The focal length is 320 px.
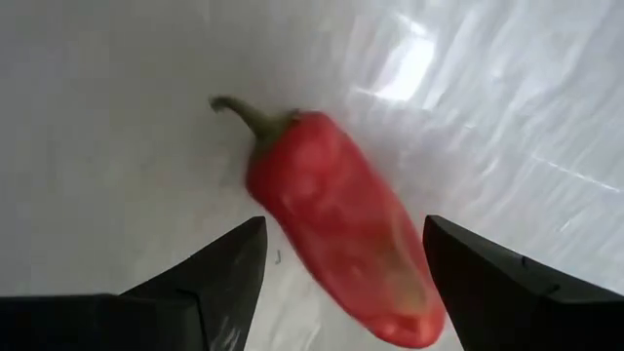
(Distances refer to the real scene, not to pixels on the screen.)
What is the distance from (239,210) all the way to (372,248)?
63 mm

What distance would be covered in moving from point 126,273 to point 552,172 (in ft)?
0.678

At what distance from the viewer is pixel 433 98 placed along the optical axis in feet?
0.432

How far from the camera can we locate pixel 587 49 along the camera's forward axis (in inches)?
5.03

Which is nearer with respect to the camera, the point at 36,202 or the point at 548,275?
the point at 548,275

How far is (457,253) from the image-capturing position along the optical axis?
0.275 ft

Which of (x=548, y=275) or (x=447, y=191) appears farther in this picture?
(x=447, y=191)

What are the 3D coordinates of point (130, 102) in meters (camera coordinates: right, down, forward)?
(-0.073, -0.030, 0.126)

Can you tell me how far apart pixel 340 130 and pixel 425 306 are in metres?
0.075

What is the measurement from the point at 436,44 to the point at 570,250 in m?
0.126

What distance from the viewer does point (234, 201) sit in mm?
142

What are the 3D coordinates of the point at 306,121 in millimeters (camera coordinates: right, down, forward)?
(-2, -20, 115)

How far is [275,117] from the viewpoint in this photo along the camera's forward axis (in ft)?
0.427

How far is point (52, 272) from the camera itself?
0.489 feet

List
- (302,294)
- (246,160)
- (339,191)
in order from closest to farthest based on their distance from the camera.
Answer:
(339,191) → (246,160) → (302,294)

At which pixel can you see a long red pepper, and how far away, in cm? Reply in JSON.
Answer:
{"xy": [335, 227], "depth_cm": 11.3}

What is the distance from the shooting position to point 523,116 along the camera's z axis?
0.445ft

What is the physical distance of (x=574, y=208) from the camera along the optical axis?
151 mm
